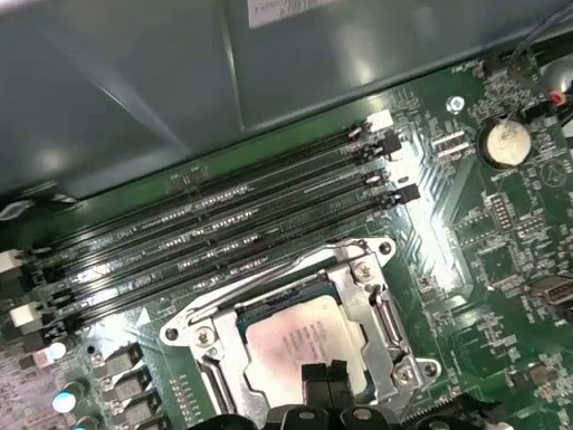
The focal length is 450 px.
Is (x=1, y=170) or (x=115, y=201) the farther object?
(x=115, y=201)

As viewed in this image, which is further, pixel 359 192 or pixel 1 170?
pixel 359 192

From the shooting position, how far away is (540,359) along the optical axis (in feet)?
0.632

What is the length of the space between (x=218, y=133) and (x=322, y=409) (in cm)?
9.8

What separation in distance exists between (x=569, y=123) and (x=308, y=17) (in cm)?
18.1

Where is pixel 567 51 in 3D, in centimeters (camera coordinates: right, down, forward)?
(13.8, -8.0, 20.9)

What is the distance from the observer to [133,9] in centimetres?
6.3

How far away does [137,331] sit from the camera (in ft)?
0.589

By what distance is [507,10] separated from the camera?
0.139 metres

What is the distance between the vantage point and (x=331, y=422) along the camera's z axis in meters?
0.110

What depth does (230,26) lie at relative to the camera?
7.8 centimetres

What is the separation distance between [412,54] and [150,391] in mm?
163

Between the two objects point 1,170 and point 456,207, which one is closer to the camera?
point 1,170

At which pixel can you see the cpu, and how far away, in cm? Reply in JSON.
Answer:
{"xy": [293, 341], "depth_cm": 17.6}

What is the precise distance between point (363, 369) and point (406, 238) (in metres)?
0.057

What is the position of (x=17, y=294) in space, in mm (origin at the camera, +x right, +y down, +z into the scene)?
(-96, 28, 160)

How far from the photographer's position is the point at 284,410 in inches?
4.52

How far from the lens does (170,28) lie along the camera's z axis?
72 millimetres
